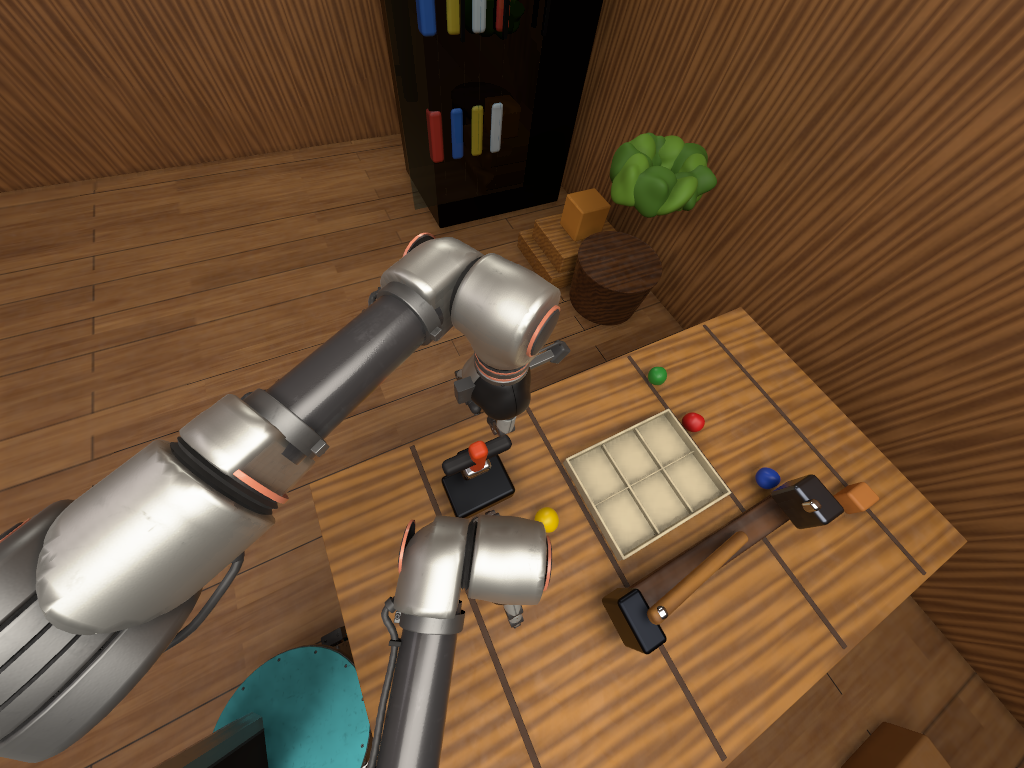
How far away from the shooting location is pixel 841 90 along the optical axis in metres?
1.25

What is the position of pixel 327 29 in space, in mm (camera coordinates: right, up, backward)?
(-1172, 2252, -2298)

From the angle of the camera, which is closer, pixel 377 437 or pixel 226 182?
pixel 377 437

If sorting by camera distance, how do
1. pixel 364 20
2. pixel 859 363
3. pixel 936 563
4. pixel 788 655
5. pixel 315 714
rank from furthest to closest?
1. pixel 364 20
2. pixel 859 363
3. pixel 315 714
4. pixel 936 563
5. pixel 788 655

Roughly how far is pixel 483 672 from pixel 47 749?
632mm

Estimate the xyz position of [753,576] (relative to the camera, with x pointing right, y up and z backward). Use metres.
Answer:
(0.533, -0.424, -0.798)

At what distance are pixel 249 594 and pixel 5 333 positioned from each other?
6.177 feet

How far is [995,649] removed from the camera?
1.42 m

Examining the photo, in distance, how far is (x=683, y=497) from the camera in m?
0.84

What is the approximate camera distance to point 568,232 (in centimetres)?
218.3

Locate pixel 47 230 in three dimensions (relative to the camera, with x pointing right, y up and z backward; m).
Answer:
(-2.731, 0.902, -2.127)

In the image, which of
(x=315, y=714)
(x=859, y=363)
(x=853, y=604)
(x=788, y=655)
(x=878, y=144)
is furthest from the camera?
(x=859, y=363)

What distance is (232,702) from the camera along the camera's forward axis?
3.452ft

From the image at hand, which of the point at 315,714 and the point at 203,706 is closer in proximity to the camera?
the point at 315,714

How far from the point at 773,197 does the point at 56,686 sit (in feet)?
7.04

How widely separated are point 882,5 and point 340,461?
2.51 meters

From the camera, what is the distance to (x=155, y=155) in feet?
7.92

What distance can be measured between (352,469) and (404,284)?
0.66 m

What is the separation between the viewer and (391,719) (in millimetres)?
288

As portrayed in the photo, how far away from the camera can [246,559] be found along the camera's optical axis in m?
1.44

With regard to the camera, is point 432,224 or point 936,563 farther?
point 432,224

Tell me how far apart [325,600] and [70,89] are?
122.57 inches

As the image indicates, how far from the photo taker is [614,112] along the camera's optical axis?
7.041ft
